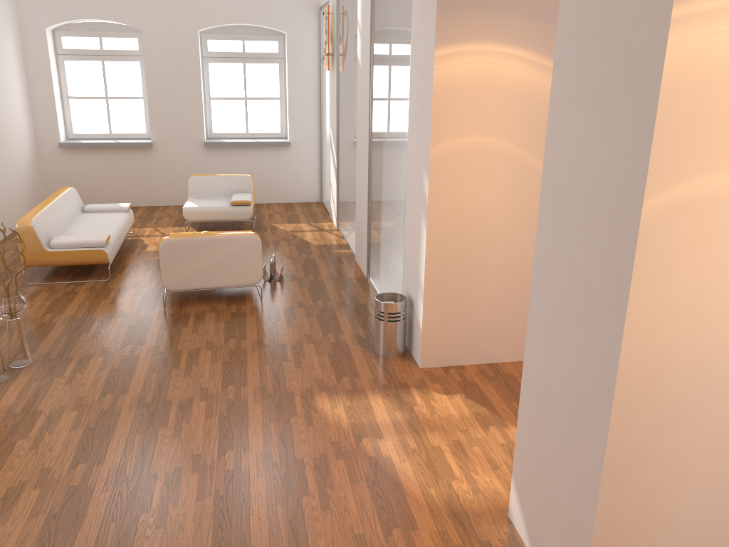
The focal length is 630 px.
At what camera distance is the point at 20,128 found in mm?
8795

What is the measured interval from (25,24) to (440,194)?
7.65 m

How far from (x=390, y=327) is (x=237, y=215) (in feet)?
14.0

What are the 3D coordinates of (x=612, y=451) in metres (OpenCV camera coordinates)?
(0.88, 0.63, 2.25)

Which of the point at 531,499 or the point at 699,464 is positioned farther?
the point at 531,499

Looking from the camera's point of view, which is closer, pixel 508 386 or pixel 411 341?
pixel 508 386

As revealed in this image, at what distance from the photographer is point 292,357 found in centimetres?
484

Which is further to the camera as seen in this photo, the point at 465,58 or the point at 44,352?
the point at 44,352

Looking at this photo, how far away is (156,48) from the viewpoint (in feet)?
30.6

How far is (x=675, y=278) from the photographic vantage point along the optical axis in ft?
6.80

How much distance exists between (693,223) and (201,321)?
14.1 ft

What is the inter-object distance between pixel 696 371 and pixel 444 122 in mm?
2449

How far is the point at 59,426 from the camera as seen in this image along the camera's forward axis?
3.87 metres

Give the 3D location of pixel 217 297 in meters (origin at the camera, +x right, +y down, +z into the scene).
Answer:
(-1.42, 0.23, 6.08)

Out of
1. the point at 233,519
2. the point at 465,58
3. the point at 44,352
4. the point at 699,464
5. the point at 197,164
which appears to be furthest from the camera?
the point at 197,164

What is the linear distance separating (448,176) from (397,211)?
1.04 m

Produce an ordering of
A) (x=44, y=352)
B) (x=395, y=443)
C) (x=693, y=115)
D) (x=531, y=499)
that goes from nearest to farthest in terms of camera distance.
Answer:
(x=693, y=115) → (x=531, y=499) → (x=395, y=443) → (x=44, y=352)

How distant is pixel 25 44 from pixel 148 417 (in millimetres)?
7395

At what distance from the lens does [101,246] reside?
21.0ft

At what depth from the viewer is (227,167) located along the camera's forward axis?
395 inches

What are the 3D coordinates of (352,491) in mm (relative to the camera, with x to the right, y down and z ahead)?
(-62, 1144, 3311)

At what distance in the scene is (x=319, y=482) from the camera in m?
3.38

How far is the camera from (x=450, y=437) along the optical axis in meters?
3.81
